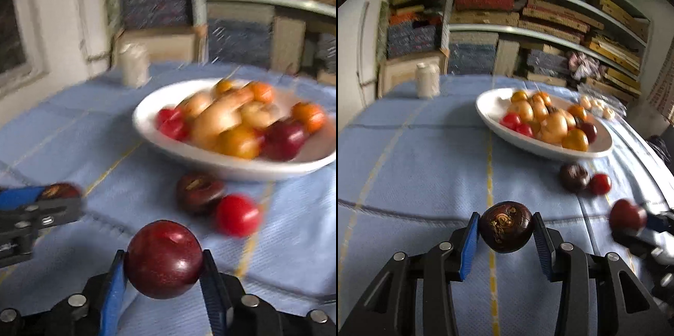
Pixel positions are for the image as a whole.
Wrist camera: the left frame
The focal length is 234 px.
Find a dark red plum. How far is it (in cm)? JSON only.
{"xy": [162, 258], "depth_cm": 10.3}
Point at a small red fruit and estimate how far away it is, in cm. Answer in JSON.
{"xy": [235, 215], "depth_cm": 15.4}
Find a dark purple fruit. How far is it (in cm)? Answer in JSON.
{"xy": [199, 192], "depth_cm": 17.6}
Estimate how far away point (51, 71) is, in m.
1.148
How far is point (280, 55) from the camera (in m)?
0.994
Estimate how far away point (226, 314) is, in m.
0.069
